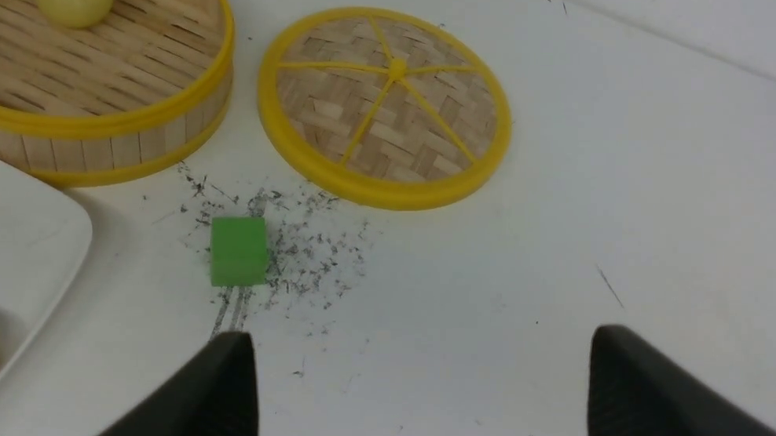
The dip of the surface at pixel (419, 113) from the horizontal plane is 9 degrees.
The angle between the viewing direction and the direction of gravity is 38 degrees.
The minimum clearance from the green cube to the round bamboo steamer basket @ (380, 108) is 70 millimeters.
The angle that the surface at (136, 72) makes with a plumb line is 89 degrees.
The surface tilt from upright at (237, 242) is 85 degrees.
